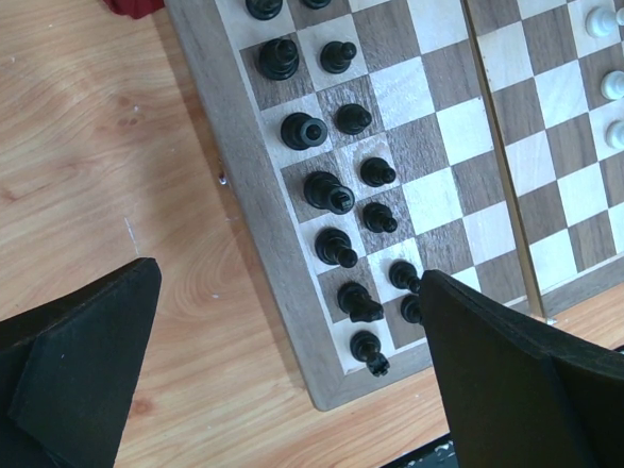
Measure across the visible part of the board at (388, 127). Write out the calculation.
Real size ≈ 16.6 cm
Opposite edges: (233, 187), (518, 78)
Size in pixels = √((518 - 233)² + (187 - 78)²) = 305 px
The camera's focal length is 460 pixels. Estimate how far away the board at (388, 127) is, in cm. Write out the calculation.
Distance from the camera = focal length · real size / size in pixels = 460 · 16.6 / 305 = 25.0 cm
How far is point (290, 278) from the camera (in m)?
0.249
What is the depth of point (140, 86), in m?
0.242
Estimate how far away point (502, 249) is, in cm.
26.7
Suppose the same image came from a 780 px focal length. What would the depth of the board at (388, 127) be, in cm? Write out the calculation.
Distance from the camera = focal length · real size / size in pixels = 780 · 16.6 / 305 = 42.5 cm
